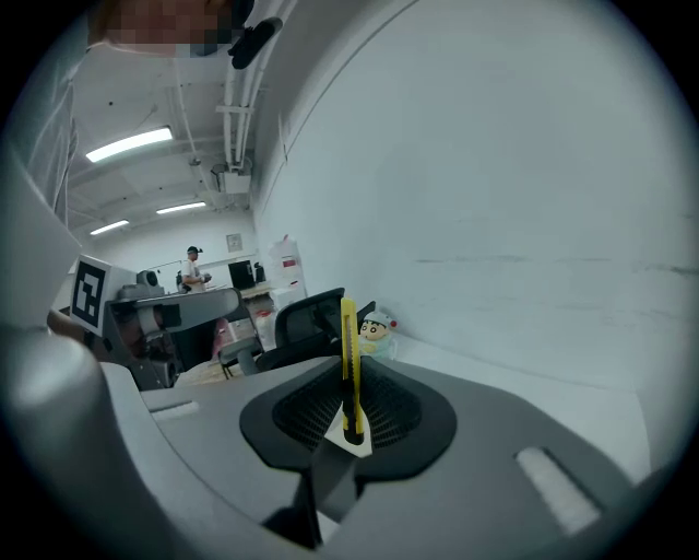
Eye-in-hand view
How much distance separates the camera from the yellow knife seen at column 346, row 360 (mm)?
103 millimetres.
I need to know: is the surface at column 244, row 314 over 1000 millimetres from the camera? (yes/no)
Yes.
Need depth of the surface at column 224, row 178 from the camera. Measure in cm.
254.6 centimetres.
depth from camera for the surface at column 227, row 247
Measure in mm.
5523 millimetres.
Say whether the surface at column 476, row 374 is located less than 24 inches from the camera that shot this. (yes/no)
Yes.
